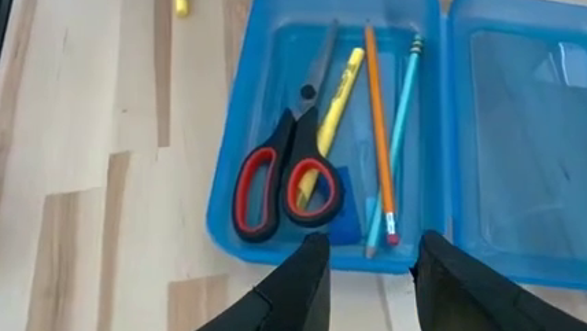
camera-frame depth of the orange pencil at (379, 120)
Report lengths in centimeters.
Somewhere near 31.3 cm.

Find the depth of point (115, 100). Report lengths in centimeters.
The depth is 35.5 cm.

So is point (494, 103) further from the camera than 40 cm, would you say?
No

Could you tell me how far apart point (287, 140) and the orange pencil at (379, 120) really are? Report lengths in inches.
It's about 2.6 in.

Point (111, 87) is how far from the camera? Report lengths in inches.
14.3 in from the camera.

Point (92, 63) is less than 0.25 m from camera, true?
No

